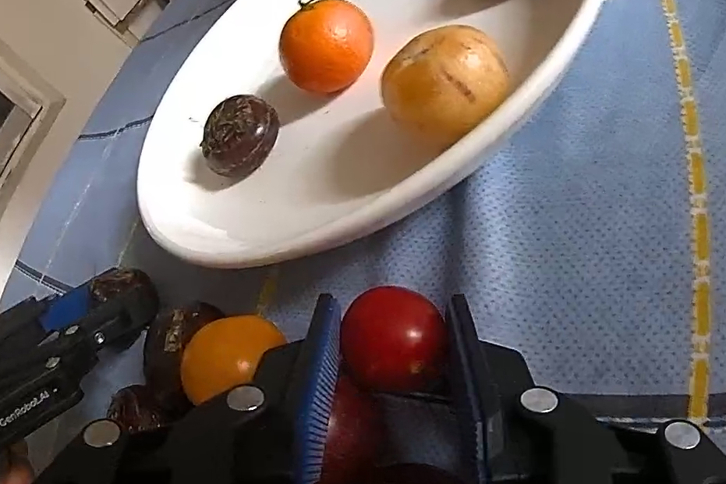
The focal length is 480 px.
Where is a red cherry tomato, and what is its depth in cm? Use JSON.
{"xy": [394, 340], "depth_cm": 11.5}
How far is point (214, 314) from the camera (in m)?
0.176
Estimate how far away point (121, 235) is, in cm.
29.3
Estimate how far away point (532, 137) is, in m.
0.160
